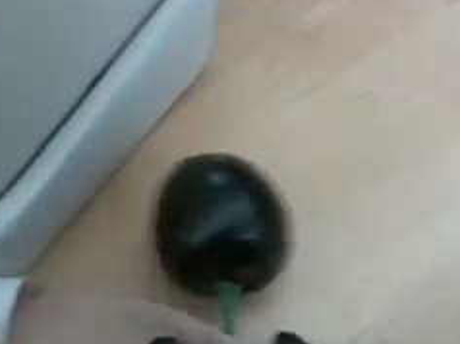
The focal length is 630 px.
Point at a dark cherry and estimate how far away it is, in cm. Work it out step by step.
Location: (223, 242)
Edge pixels: (155, 224), (287, 224)
Apparent size = 287 - 155 = 132 px
Real size ≈ 2.2 cm
Distance from the camera = focal length · real size / apparent size = 630 · 2.2 / 132 = 10.5 cm
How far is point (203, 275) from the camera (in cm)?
10.6
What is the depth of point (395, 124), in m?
0.126
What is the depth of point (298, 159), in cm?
12.4
